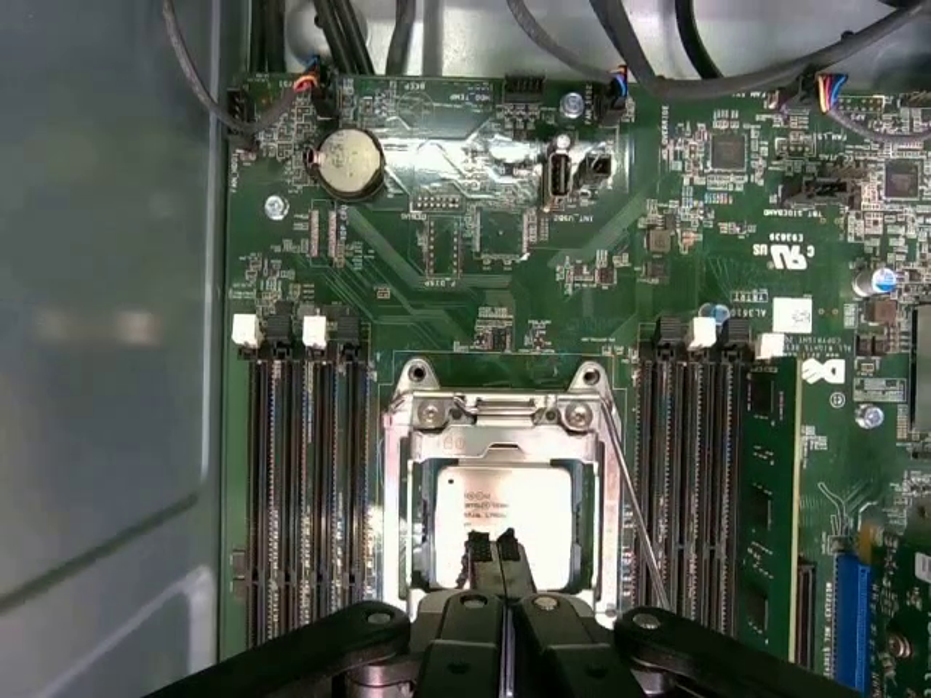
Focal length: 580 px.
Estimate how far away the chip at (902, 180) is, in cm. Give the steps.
Physical size ≈ 1.2 cm
Endpoints: (902, 160), (902, 198)
Apparent size = 198 - 160 = 38 px
Distance = focal length × physical size / apparent size = 580 × 1.2 / 38 = 18.3 cm
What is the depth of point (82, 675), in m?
0.12
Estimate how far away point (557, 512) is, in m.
0.18
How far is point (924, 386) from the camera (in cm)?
18.4
